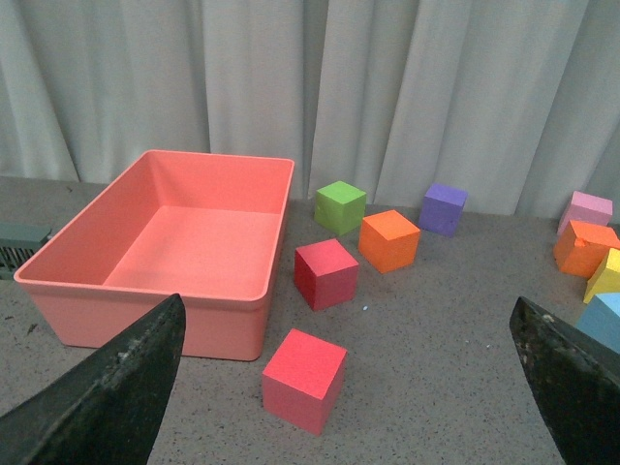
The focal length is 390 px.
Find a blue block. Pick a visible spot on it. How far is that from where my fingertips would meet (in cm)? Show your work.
Where the fingertips would meet: at (348, 308), depth ≈ 10.2 cm
Blue block: at (444, 201), depth ≈ 63.7 cm
Forward = object depth − fingertip depth = 63.7 − 10.2 = 53.5 cm
Right of the fingertips ≈ 21.2 cm
Down from the fingertips ≈ -8.0 cm
Straight-line distance = √(forward² + right² + down²) = √(53.5² + 21.2² + (-8.0)²) = 58.1 cm
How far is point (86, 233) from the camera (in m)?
0.47
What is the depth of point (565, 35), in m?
0.57
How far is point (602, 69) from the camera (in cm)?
59.6
